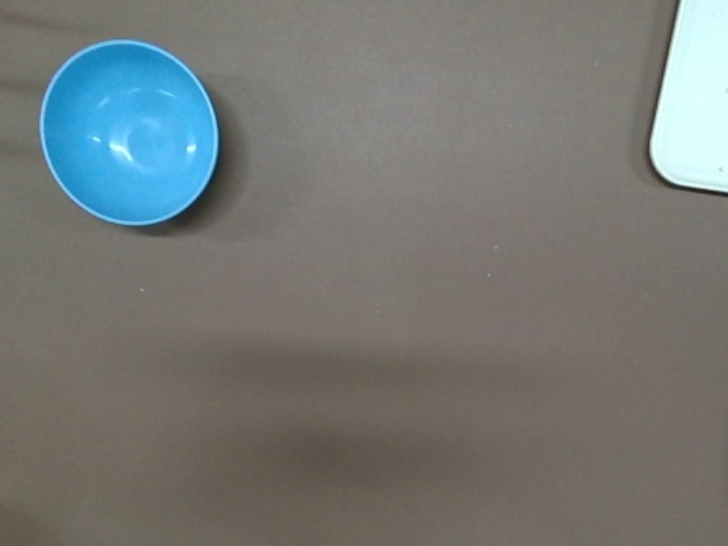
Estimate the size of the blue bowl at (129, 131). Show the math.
Real span ≈ 13.7 cm
Edge pixels: (67, 194), (191, 70)
Span in the image = √((191 − 67)² + (194 − 70)²) = 175 px
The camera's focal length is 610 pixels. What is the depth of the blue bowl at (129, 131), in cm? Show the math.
Distance from the camera = focal length × real span / span in the image = 610 × 13.7 / 175 = 47.8 cm
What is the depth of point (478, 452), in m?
0.556
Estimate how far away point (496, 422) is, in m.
0.551
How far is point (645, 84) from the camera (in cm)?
49.8
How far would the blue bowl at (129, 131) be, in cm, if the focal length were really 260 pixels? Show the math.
Distance from the camera = focal length × real span / span in the image = 260 × 13.7 / 175 = 20.4 cm
